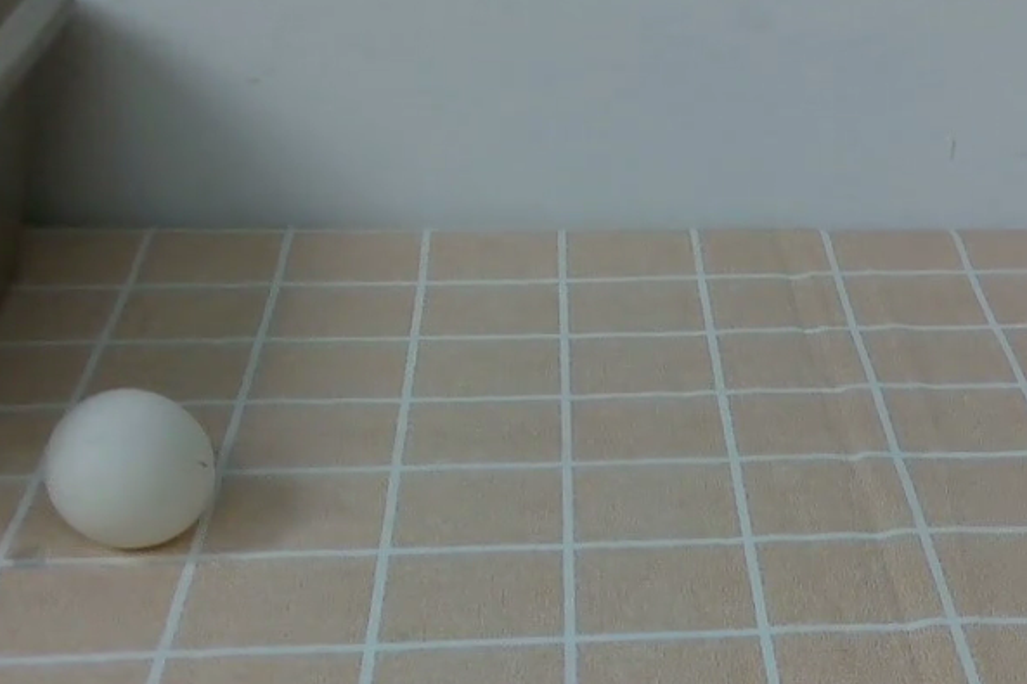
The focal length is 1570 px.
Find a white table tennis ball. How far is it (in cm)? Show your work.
Location: (129, 444)
Edge pixels: (130, 390), (130, 548)
Span in pixels = 548 - 390 = 158 px
Real span ≈ 4.0 cm
Depth = focal length × real span / span in pixels = 1570 × 4.0 / 158 = 39.7 cm
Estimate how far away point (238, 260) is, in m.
0.545
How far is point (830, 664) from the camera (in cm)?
37.8
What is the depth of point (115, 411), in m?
0.394
